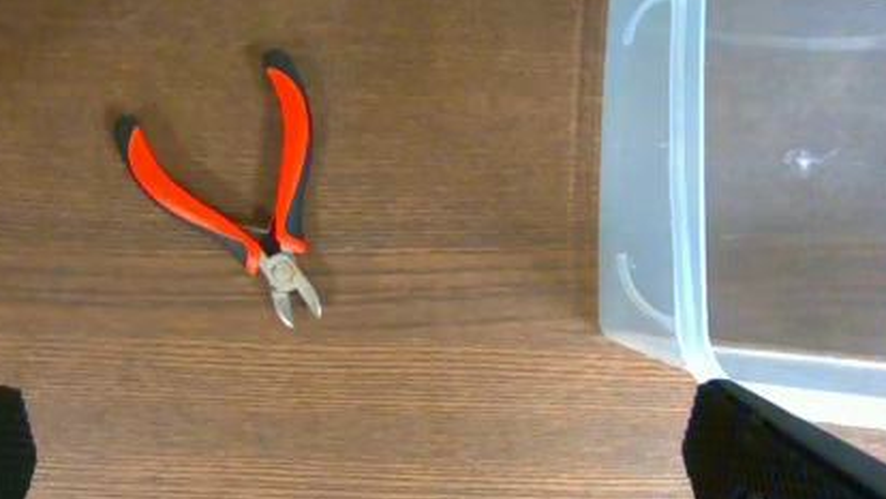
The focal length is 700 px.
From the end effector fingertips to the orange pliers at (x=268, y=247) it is 18.4 cm.
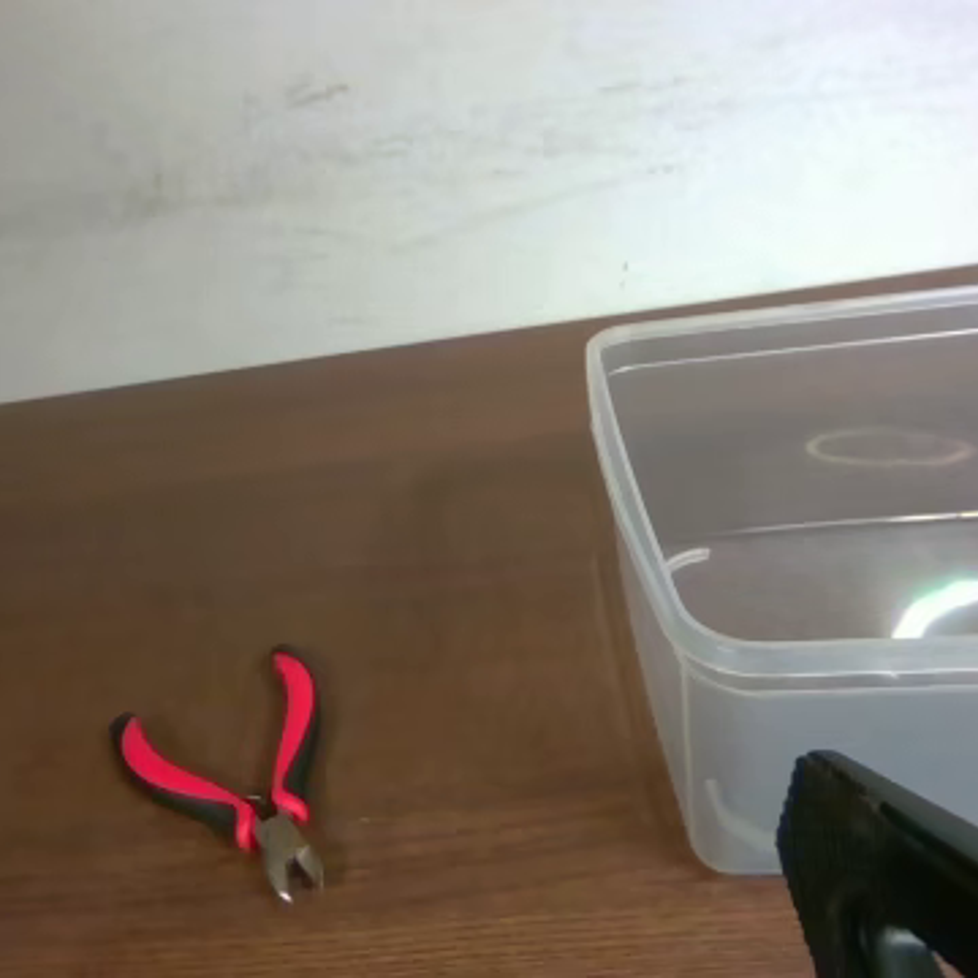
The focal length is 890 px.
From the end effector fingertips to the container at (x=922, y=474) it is 35.4 cm.
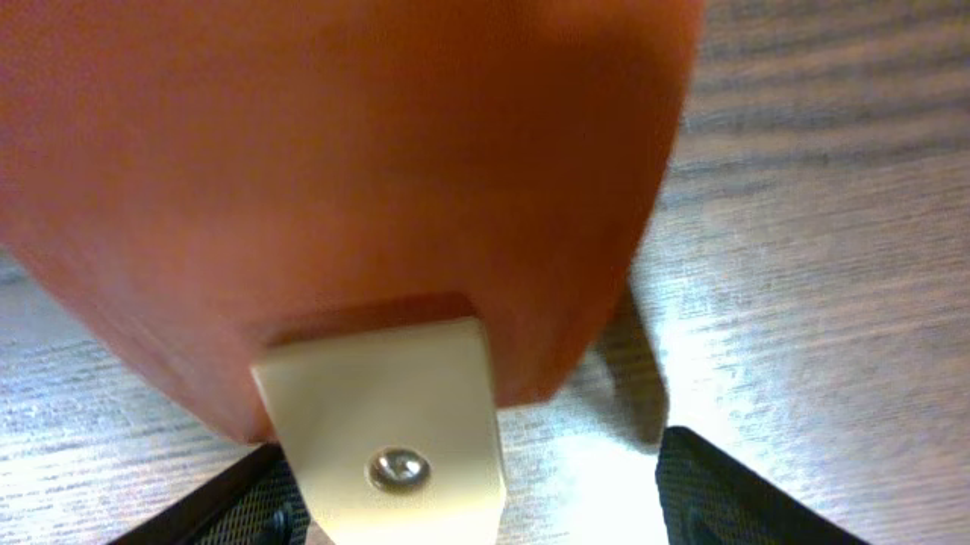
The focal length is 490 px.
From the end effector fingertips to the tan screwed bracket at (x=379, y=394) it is 3.1 cm.
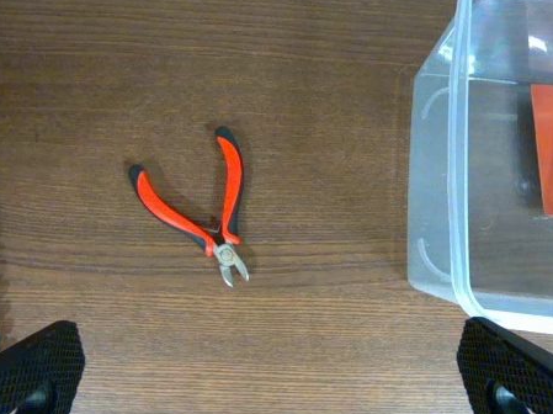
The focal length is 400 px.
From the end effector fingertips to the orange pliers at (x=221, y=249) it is 17.9 cm.
